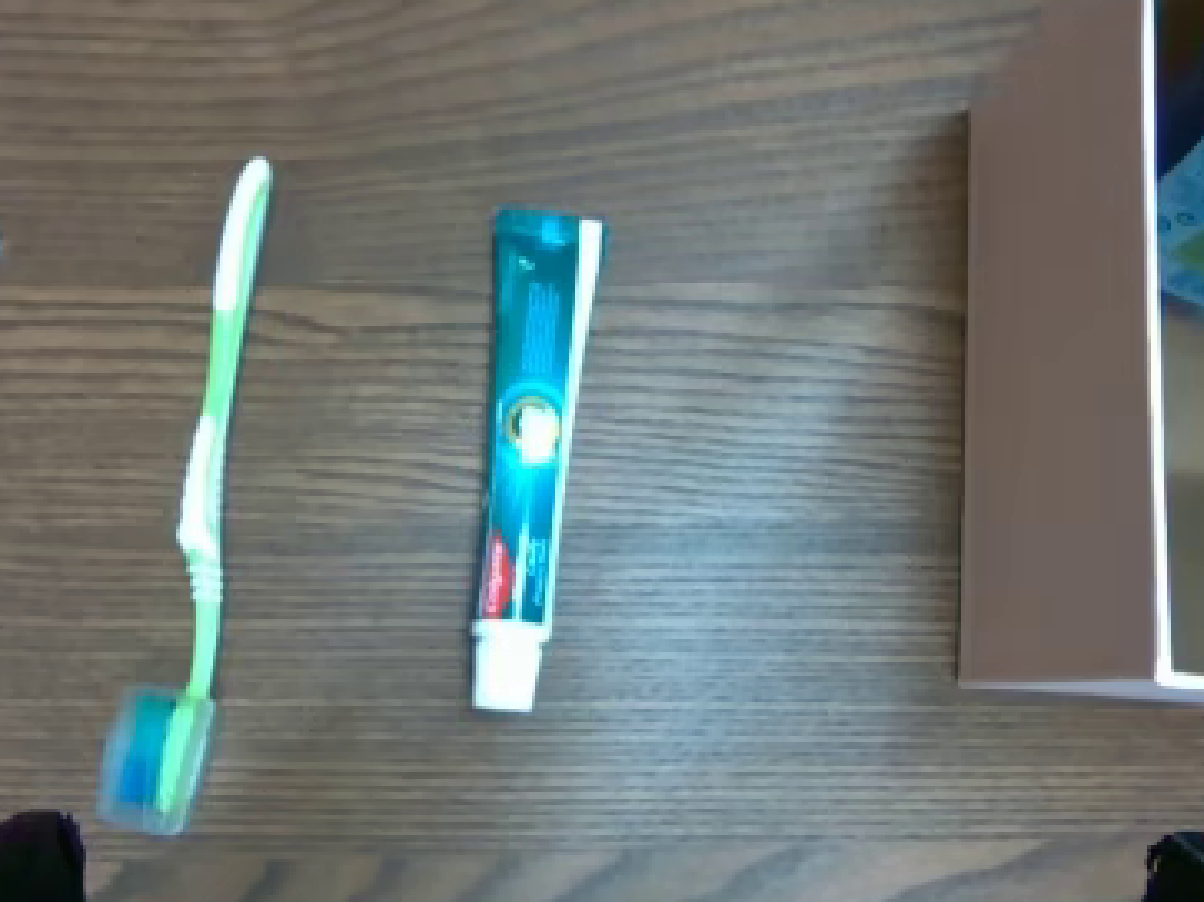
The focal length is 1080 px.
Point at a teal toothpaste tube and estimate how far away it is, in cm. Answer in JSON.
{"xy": [543, 237], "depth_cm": 31.9}
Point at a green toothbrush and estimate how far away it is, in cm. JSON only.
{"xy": [161, 730], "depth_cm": 27.9}
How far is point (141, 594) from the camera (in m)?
0.30
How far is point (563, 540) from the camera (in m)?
0.31
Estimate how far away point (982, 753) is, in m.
0.31
